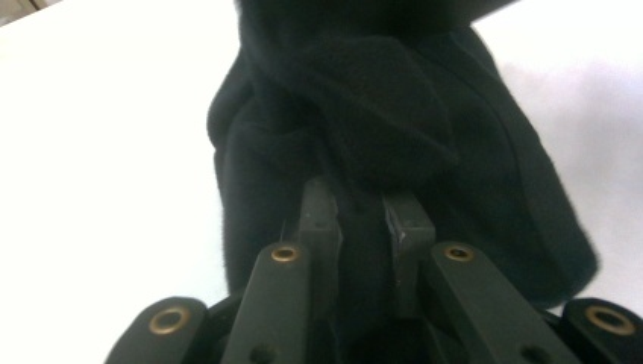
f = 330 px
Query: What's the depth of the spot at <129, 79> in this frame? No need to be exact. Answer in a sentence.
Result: Relative to the camera, the spot at <129, 79> sits at a depth of 237 millimeters.
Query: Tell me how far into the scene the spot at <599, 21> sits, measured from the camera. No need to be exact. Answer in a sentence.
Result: From the lens, the spot at <599, 21> is about 259 millimeters away.
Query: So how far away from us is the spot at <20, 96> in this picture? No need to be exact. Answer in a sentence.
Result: In camera coordinates, the spot at <20, 96> has a depth of 230 millimeters.
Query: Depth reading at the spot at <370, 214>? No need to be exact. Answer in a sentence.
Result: The camera sees the spot at <370, 214> at a depth of 90 millimeters.
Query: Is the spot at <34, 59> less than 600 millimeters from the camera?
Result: yes
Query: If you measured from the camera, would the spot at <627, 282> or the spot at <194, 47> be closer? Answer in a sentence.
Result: In the comparison between the spot at <627, 282> and the spot at <194, 47>, the closer to the camera is the spot at <627, 282>.
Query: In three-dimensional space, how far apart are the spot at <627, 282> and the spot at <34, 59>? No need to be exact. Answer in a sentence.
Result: The straight-line distance between the spot at <627, 282> and the spot at <34, 59> is 402 millimeters.
